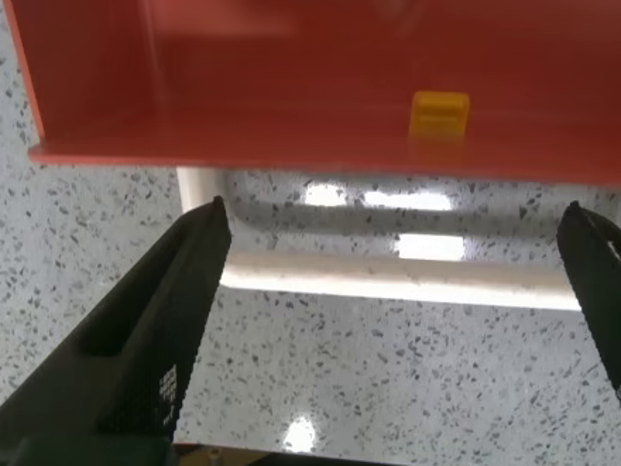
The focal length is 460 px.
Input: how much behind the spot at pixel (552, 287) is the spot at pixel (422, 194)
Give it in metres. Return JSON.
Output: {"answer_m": 0.026}
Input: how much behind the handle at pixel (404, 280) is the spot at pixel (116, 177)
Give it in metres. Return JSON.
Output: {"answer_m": 0.037}
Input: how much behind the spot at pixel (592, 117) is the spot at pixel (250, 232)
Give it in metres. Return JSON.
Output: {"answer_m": 0.039}
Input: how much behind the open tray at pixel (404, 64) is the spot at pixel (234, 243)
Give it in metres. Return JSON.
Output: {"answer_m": 0.038}
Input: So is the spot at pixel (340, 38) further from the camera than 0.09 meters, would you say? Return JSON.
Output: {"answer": true}
